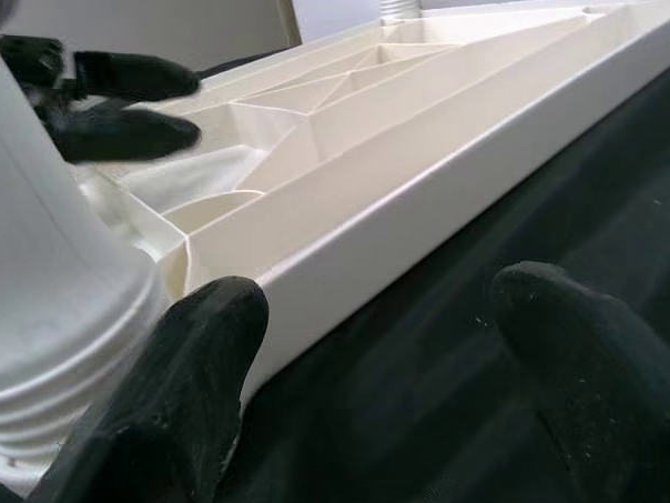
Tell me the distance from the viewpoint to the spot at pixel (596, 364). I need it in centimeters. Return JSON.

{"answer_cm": 6.7}

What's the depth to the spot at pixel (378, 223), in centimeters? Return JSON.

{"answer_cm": 15.7}

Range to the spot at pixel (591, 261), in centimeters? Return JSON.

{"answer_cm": 16.7}

